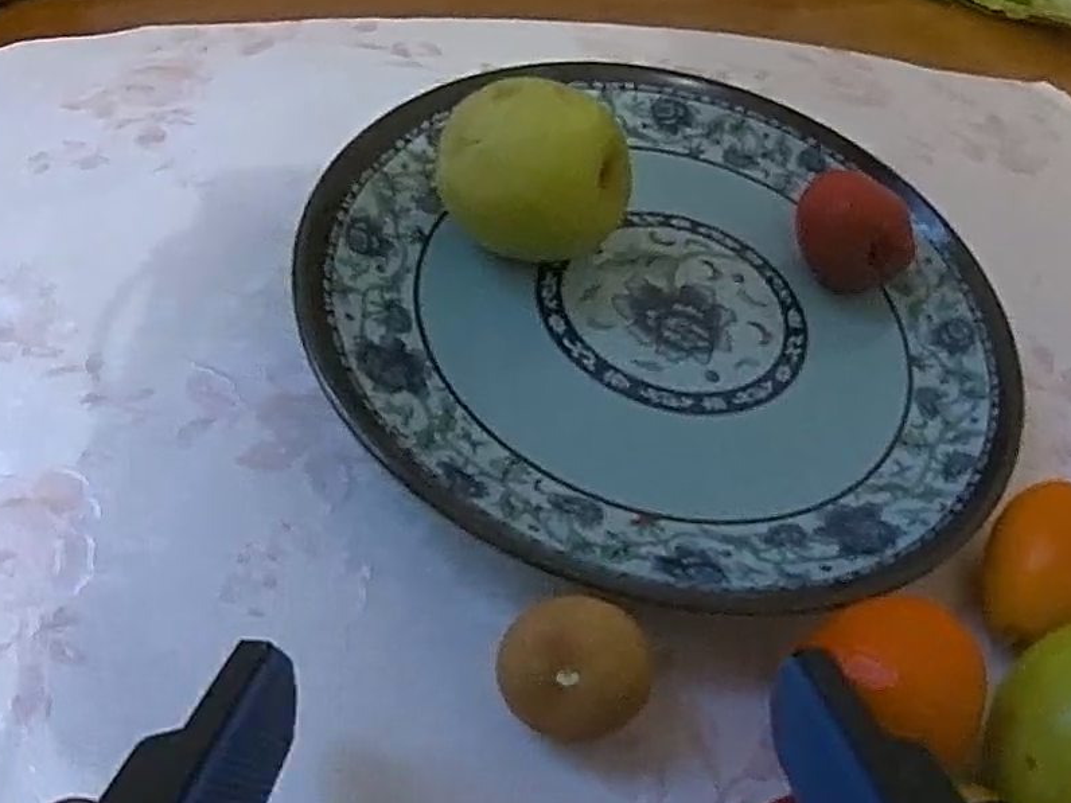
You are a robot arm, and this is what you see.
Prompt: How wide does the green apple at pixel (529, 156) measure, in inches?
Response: roughly 1.7 in

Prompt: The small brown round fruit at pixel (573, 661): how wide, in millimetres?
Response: roughly 24 mm

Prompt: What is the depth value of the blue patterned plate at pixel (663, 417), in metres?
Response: roughly 0.174 m

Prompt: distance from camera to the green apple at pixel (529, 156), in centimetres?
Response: roughly 16.6 cm

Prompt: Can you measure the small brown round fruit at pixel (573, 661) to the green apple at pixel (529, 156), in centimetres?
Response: roughly 10.3 cm

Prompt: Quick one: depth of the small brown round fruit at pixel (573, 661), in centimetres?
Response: roughly 12.4 cm

